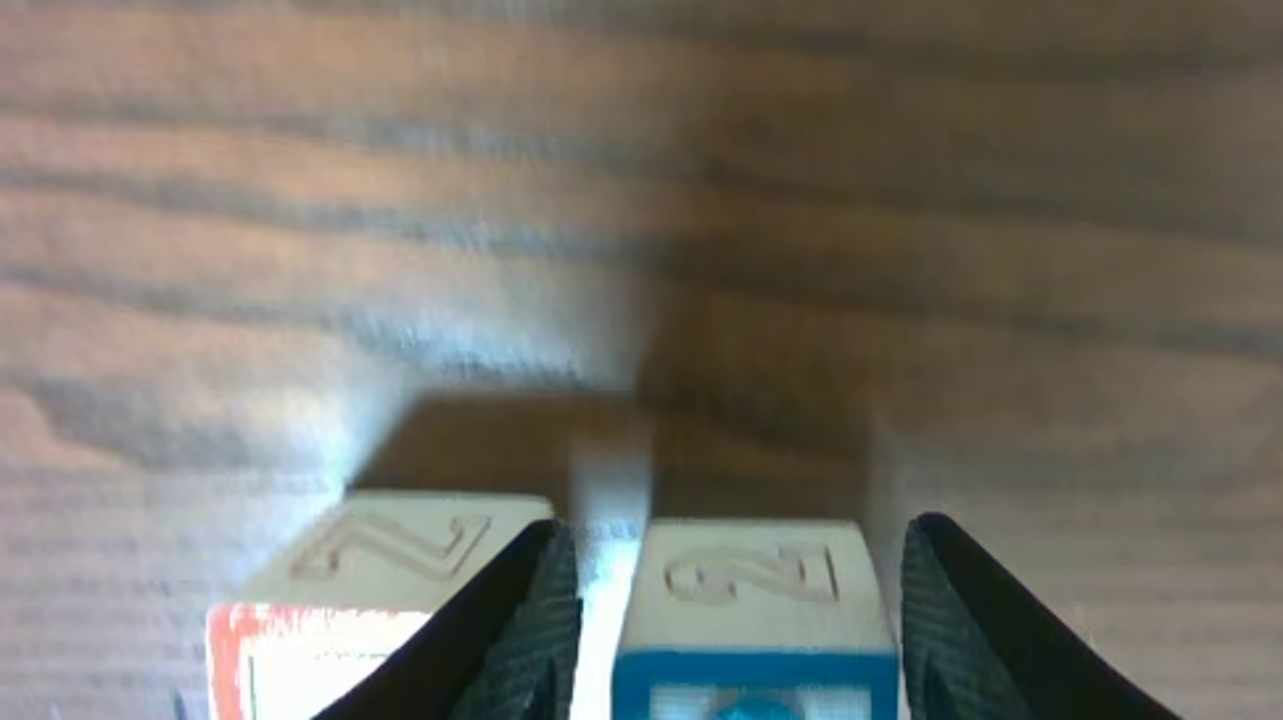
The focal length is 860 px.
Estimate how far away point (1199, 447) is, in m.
0.114
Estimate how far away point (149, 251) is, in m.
0.113
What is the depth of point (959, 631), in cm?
7.4
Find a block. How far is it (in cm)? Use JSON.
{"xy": [756, 665], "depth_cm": 8.4}
